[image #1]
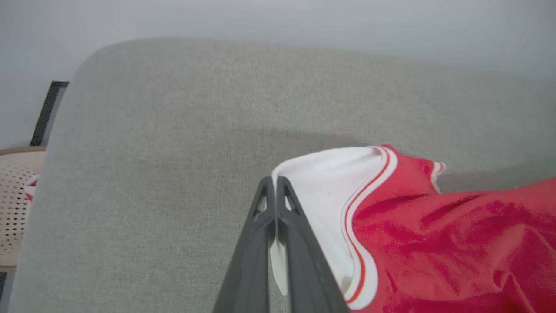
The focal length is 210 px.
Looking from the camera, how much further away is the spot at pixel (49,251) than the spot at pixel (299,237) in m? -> roughly 0.127 m
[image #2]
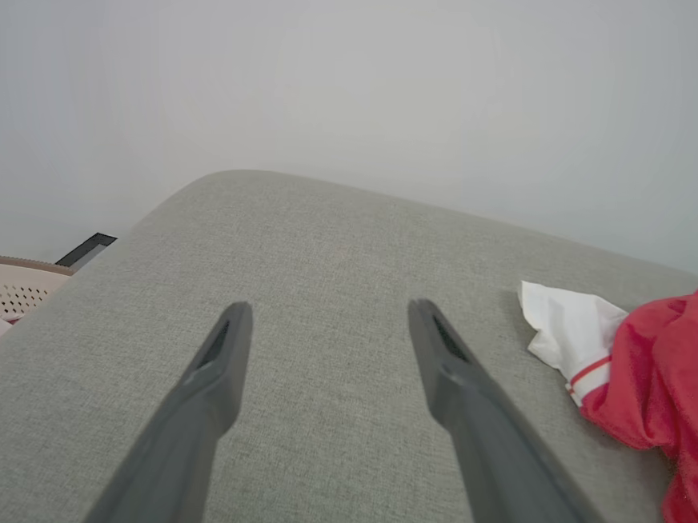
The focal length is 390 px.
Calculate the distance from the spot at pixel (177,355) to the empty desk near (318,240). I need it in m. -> roughly 0.169 m
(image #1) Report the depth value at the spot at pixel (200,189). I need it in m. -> roughly 0.220 m
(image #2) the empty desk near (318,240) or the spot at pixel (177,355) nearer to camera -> the spot at pixel (177,355)
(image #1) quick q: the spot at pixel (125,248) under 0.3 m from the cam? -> yes
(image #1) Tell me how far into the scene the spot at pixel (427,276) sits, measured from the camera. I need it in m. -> roughly 0.180 m
